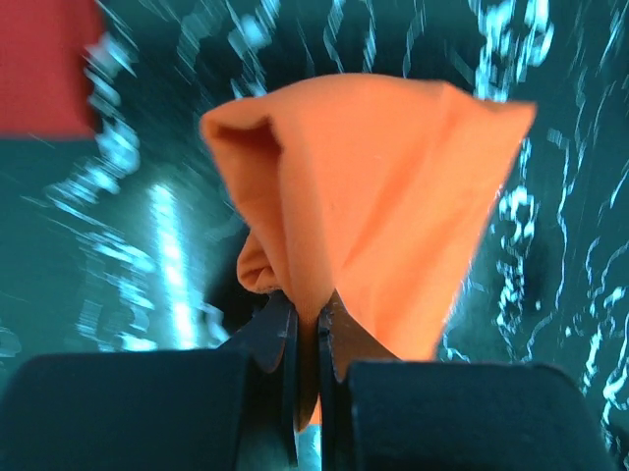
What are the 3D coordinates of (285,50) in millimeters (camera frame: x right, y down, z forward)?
(-19, -118, 238)

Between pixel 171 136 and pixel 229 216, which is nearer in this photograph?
pixel 171 136

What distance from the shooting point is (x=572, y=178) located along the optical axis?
0.30 m

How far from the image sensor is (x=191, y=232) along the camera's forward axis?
0.26 m

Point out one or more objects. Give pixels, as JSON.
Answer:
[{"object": "bright orange cloth t-shirt", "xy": [393, 196]}]

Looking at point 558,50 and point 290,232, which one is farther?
point 558,50

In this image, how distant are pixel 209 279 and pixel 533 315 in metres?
0.28

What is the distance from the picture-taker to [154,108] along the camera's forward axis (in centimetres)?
23.3

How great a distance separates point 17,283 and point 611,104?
446mm

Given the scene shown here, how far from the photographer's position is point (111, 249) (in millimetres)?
252

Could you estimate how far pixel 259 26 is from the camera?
0.760 feet

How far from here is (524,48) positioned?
0.27m

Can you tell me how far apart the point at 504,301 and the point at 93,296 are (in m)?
0.32

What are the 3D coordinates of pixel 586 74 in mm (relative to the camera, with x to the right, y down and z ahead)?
(201, -123, 282)

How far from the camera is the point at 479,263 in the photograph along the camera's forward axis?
0.31 metres

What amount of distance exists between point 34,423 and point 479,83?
0.30 meters

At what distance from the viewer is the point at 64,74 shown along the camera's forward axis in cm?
20.2

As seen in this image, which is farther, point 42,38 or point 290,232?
point 42,38
